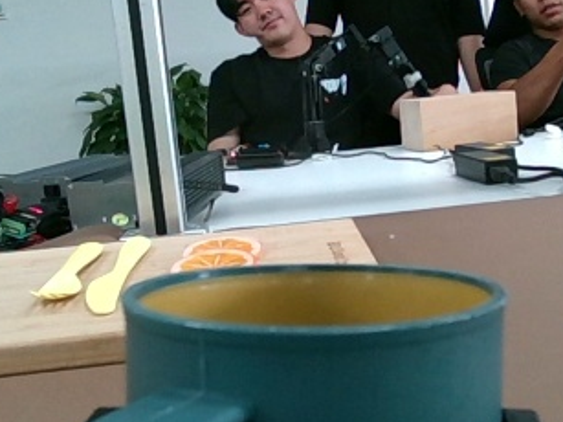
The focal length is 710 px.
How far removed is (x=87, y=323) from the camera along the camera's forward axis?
1.357 feet

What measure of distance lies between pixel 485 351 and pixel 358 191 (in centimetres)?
78.6

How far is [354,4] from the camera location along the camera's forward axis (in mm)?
1886

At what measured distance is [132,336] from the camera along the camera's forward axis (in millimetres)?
126

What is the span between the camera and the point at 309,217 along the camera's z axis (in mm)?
771

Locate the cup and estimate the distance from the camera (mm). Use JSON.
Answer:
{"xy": [320, 419], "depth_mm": 109}

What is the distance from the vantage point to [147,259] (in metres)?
0.54

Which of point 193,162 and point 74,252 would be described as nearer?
point 74,252

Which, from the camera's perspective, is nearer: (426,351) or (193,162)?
(426,351)

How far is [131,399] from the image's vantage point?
129 millimetres

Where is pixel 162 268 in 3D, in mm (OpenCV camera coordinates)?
(-81, 40, 508)

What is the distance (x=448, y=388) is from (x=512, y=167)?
80.6 cm

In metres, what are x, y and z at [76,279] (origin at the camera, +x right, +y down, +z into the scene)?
(-0.134, 0.045, 0.487)

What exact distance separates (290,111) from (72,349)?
5.227ft

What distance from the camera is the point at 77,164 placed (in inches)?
38.41

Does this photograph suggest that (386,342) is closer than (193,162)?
Yes

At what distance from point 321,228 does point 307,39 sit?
1.49m

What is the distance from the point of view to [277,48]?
2.00 meters
